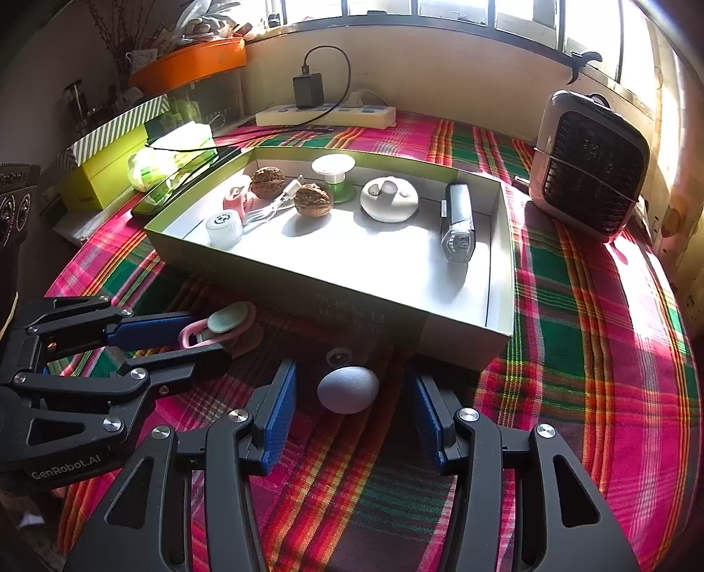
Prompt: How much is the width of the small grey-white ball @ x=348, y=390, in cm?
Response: ~2.5 cm

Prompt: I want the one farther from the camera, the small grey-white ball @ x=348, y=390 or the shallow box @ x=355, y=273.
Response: the shallow box

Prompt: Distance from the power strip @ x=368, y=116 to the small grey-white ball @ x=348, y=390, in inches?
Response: ~15.7 in

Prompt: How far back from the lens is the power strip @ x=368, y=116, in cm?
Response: ~35.0 cm

